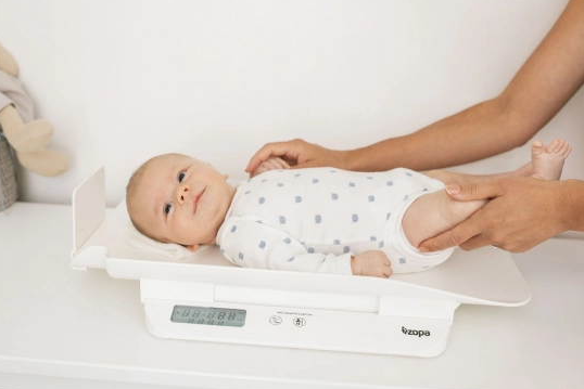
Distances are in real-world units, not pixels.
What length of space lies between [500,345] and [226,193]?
52 centimetres

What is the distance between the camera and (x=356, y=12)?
4.15 ft

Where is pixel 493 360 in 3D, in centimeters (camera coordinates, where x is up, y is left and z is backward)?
(-25, -30, -90)

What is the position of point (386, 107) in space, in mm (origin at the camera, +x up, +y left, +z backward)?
(190, -208, -1333)

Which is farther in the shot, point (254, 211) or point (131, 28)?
point (131, 28)

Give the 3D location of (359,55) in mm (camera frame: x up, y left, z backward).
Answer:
(295, -144, -1295)

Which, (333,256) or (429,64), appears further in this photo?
(429,64)

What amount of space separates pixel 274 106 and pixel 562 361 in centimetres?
77

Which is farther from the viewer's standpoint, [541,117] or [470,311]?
[541,117]

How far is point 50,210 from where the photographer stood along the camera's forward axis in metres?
1.40

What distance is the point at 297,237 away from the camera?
1.01m

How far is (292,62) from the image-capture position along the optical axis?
1.31 metres

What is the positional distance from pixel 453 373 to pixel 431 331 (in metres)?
0.07

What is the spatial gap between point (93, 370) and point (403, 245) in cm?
51

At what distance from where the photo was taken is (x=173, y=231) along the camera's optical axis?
103 cm

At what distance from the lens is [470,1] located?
124 cm

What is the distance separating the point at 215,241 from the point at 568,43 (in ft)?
2.50

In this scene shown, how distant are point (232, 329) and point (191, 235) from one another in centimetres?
20

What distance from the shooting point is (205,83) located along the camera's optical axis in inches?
52.6

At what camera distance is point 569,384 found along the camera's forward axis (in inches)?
33.4

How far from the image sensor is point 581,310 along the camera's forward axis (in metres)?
1.05
